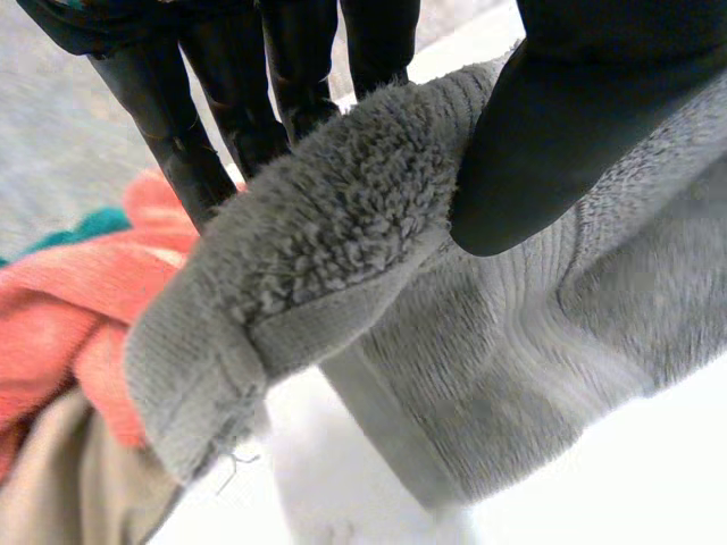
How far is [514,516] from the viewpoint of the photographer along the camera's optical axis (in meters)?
0.170

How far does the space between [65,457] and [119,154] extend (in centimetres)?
48.5

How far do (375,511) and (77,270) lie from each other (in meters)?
0.179

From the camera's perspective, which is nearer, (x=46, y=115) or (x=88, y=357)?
(x=88, y=357)

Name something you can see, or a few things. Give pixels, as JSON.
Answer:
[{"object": "grey towel", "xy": [342, 239]}]

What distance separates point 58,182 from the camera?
57.6 cm

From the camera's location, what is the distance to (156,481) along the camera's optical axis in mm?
226

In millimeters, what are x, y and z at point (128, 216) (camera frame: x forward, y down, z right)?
(317, -43, -168)

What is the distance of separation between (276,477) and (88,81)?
1.816ft

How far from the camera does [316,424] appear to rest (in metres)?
0.241

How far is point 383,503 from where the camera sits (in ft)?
0.646

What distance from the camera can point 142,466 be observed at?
226mm

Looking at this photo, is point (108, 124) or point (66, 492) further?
point (108, 124)

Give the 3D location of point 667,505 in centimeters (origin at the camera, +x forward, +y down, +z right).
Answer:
(15.1, 7.8, 10.3)

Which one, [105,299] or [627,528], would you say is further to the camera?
[105,299]

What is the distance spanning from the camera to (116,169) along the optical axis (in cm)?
60.0

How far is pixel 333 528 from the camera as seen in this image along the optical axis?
198mm

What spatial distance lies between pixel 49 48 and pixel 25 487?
1.710 feet
